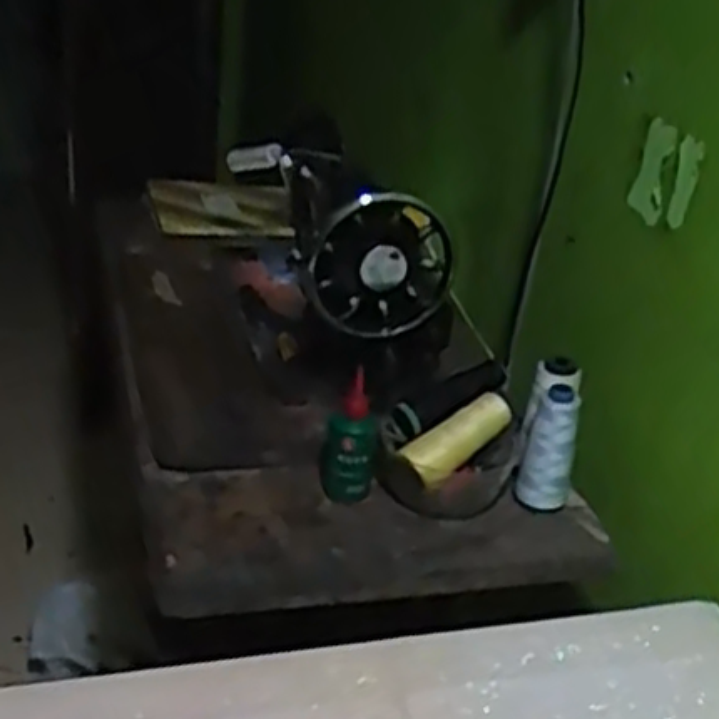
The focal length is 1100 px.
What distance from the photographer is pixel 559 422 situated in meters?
0.905

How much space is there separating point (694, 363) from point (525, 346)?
231 millimetres

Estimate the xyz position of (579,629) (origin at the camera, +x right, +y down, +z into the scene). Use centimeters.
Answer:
(16.3, 20.0, 79.9)

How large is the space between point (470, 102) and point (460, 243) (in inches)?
6.25

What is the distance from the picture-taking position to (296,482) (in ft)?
3.142

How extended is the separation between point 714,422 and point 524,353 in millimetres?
280

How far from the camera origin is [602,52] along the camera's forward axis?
93.8cm

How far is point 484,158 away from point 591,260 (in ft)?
0.838

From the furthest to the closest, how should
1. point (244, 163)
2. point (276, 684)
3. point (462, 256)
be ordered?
1. point (462, 256)
2. point (244, 163)
3. point (276, 684)

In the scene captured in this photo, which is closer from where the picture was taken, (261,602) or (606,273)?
(261,602)

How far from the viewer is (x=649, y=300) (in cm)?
93.7

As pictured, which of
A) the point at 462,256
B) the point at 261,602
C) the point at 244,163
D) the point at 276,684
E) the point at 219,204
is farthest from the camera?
the point at 219,204

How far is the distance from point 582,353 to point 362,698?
0.426m

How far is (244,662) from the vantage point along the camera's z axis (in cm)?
74.4

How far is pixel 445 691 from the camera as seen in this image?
28.65 inches

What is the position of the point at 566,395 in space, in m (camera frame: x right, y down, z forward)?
(0.171, 0.030, 0.905)

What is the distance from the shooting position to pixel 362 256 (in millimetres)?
939

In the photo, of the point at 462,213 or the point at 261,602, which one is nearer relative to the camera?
the point at 261,602

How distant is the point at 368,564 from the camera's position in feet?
2.886

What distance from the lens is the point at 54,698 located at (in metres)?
0.696

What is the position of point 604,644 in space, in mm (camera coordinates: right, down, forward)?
(177, 206, 780)

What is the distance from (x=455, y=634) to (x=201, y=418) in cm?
29.3

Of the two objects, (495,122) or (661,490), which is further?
(495,122)
